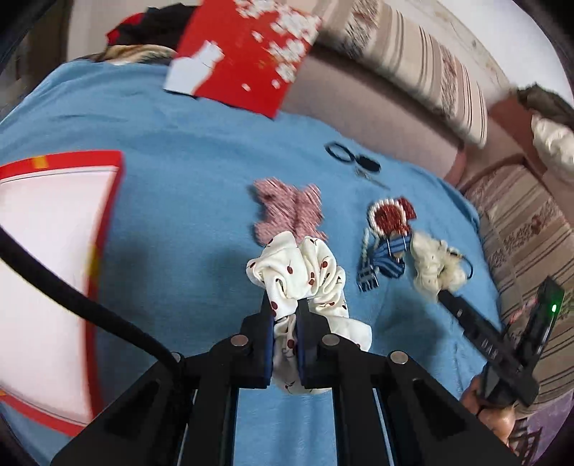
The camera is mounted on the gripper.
How far is the spot at pixel (279, 253) located from the spot at pixel (282, 357) (millimetres)? Digits only. -> 50
In this photo, does the spot at pixel (279, 253) lie less than 50 mm from the point the shot was taken from? -> No
What depth would a depth sensor at the camera report for the spot at pixel (321, 121) (millimetres)? Digits only. -> 451
Work out how far the spot at pixel (276, 62) is from the spot at pixel (247, 179). Use millimetres. Digits only. -> 241
How far is the spot at pixel (440, 148) from me, looking through this camera (millimetres)? Digits only. -> 470
Work out how far the spot at pixel (247, 179) is from the camera's viewpoint. Use millimetres. Digits only. -> 252
